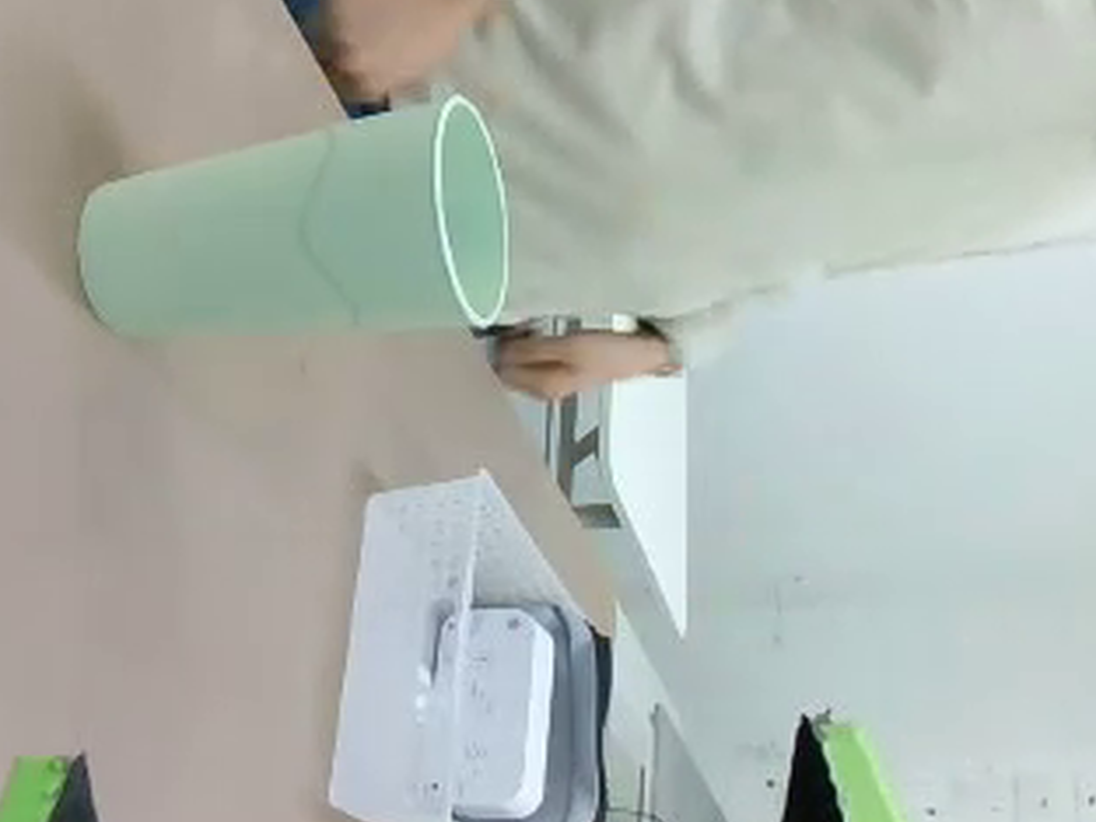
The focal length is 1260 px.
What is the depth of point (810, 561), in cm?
352.2
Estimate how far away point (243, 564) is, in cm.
61.0
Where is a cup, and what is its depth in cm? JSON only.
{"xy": [295, 243], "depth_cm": 45.7}
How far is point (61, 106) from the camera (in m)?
0.49
